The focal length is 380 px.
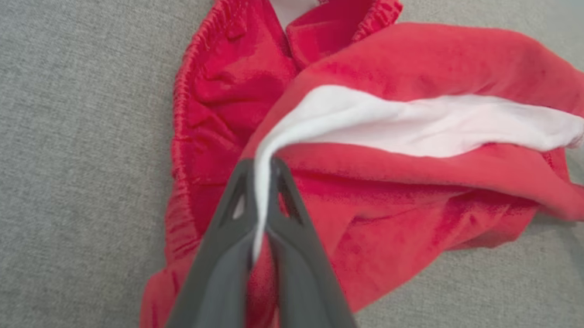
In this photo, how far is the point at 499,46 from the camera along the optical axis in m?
0.17

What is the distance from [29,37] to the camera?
0.14 m

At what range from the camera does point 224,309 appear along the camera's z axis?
0.06 metres

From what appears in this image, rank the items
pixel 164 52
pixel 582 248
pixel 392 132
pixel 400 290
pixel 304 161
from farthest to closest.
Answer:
pixel 582 248
pixel 400 290
pixel 164 52
pixel 392 132
pixel 304 161

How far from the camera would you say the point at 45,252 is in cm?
12.1

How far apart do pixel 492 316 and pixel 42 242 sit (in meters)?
0.21

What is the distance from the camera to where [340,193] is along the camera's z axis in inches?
5.02

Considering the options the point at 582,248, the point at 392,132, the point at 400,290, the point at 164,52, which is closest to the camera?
the point at 392,132

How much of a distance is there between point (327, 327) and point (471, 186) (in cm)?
12.9

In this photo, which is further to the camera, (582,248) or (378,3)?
(582,248)

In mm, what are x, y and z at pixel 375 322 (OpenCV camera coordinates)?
(36, 70, 173)

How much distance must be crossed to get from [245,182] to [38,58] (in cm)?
10.9

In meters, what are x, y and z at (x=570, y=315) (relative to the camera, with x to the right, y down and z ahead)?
(0.160, 0.087, 0.233)

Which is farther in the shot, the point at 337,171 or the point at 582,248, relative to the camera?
the point at 582,248

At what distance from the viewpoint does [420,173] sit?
13.7cm

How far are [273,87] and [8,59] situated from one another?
0.10 m

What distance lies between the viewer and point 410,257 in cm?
14.9

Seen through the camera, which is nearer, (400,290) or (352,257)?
(352,257)

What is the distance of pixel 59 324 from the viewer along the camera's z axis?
119 mm

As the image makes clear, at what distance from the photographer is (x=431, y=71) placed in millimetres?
145

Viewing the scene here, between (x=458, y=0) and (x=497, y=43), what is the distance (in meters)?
0.15

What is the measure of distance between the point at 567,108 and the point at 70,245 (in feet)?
0.83

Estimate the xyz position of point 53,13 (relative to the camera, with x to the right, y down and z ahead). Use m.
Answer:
(-0.098, -0.062, 0.142)
